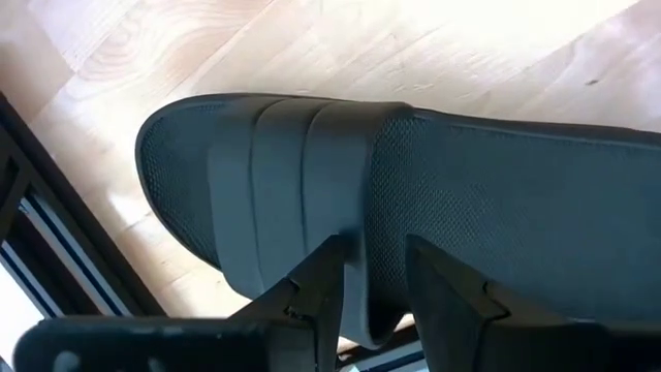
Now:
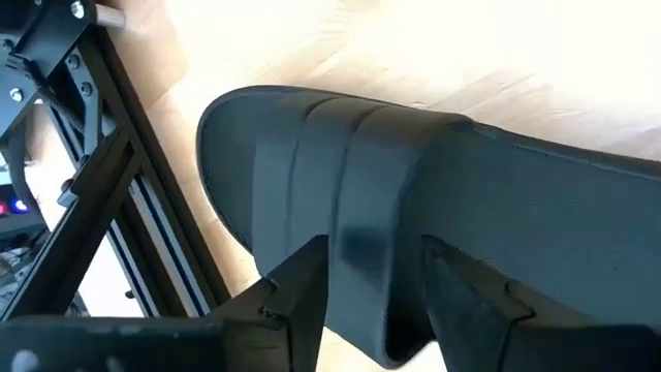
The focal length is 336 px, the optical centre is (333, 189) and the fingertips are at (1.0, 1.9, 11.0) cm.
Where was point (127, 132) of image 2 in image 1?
[6, 148]
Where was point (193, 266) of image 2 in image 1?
[109, 277]
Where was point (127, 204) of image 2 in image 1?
[19, 221]
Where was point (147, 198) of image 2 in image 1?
[43, 214]
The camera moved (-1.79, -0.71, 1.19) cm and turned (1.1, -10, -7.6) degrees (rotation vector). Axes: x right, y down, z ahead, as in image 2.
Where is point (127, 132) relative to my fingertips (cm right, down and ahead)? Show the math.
Match in image 1: (6, 148)
Lens distortion: small
Without the rotation = (6, 148) rotated by (-1.1, 10, 7.6) degrees = (111, 126)
Disparity in x = 111 - 127 = -16 px
Pixels from centre = 111 - 333 = -222 px
Depth = (focal length × move right - pixels from centre × move ahead) / disparity = (336 × (-1.79) - (-222) × 1.19) / (-16) = (-601.44 - (-264.18)) / (-16) = -337.26 / (-16) = 21.1 cm
Right of the camera ≈ -13.1 cm
Down from the camera ≈ -3.6 cm
From the fingertips = (right, down, depth) - fingertips = (-13.1, -3.6, 21.1) - (1.0, 1.9, 11.0) = (-14.1, -5.5, 10.1) cm
Is that point where the fingertips would close? no
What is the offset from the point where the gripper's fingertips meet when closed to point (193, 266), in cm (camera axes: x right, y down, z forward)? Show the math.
Match in image 1: (109, 277)
Lens distortion: small, but the shift is too small to rely on once the turn is undone
Estimated depth ≈ 22.0 cm
Right of the camera = (x - centre x) × depth / focal length = (193 - 333) × 22.0 / 336 = -9.2 cm
Down from the camera = (y - centre y) × depth / focal length = (266 - 189) × 22.0 / 336 = 5.0 cm
From the fingertips = (right, down, depth) - fingertips = (-9.2, 5.0, 22.0) - (1.0, 1.9, 11.0) = (-10.2, 3.1, 11.0) cm
Is that point where the fingertips would close? no
